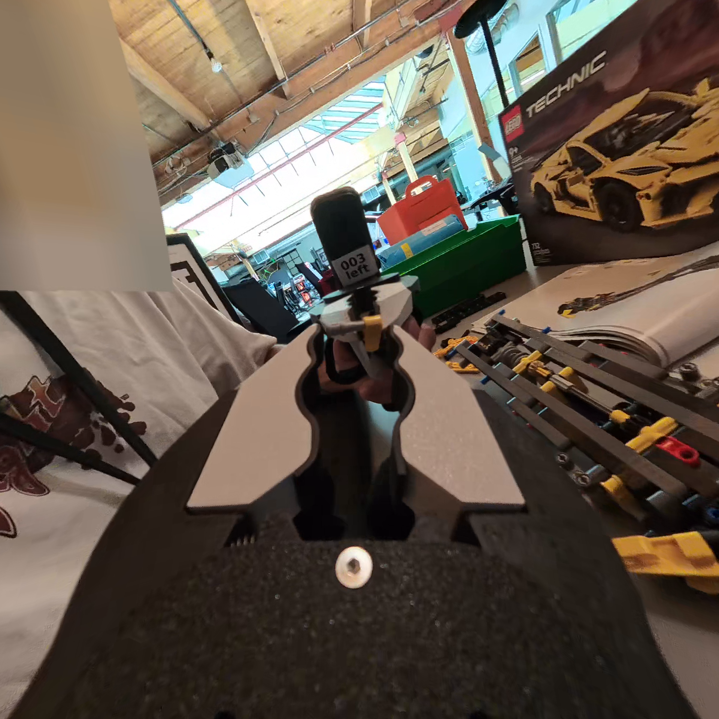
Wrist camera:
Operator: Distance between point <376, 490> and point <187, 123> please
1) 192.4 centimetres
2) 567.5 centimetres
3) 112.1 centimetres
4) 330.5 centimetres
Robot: 2) 567.5 centimetres
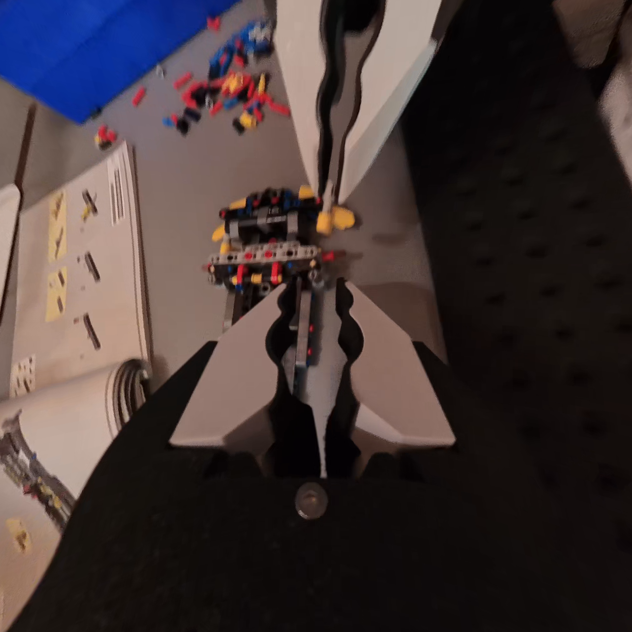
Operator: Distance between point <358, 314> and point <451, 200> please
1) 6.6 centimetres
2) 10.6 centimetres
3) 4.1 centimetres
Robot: 2) 10.6 centimetres
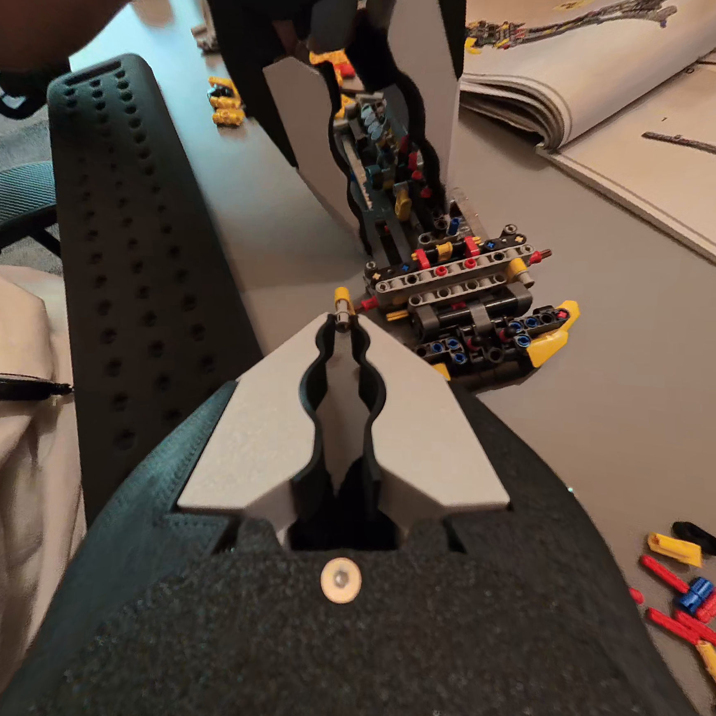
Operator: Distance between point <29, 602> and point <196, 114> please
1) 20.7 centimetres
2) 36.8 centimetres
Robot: 2) 36.8 centimetres
